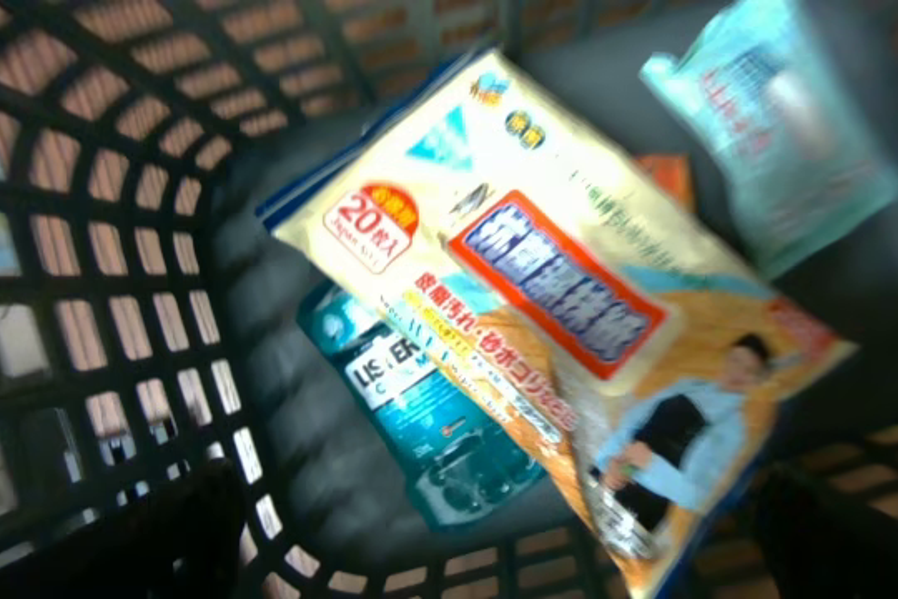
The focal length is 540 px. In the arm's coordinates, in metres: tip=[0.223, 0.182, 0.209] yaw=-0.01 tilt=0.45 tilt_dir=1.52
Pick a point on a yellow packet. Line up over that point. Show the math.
Yellow packet: pixel (576, 316)
Where the gripper would land: (487, 392)
Error right in the image ≈ 0.034 m
Error up in the image ≈ 0.028 m
Image right, in the arm's axes = (cos(yaw), sin(yaw)) = (cos(-0.01), sin(-0.01)) = (1.000, -0.010)
Image up, in the arm's axes = (-sin(yaw), cos(yaw)) = (0.010, 1.000)
Move = error right × image right + error up × image up = 0.034 × (1.000, -0.010) + 0.028 × (0.010, 1.000) = (0.034, 0.028) m
Goal = tip + move = (0.223, 0.182) + (0.034, 0.028) = (0.257, 0.210) m
Distance to move = √(0.034² + 0.028²) = 0.044 m
Already lined up (within 0.02 m)? 0.044 ≥ 0.02, so no
